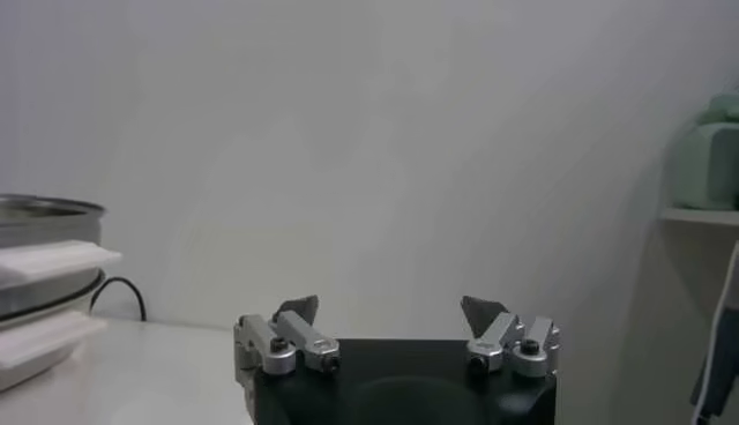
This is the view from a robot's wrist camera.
Query: Which one is deeper in the image, point [625, 299] or point [432, 374]?
Result: Point [625, 299]
Query: Find the distance between point [200, 155] and point [336, 124].
Result: About 23.9 cm
Query: Estimate the distance that separates point [432, 374] and point [177, 56].
Result: About 68.8 cm
Query: Could you estimate how far point [177, 56] is from the camera?
Result: About 63.2 cm
Query: So how far away from us is point [536, 216] in this picture?
Result: About 61.5 cm
Query: Estimate depth: point [336, 124].
Result: About 62.4 cm
Query: What distance separates point [536, 216] from point [625, 299]?
Result: About 20.1 cm
Query: What's the distance to point [579, 288] from the camera position?
Result: About 61.9 cm
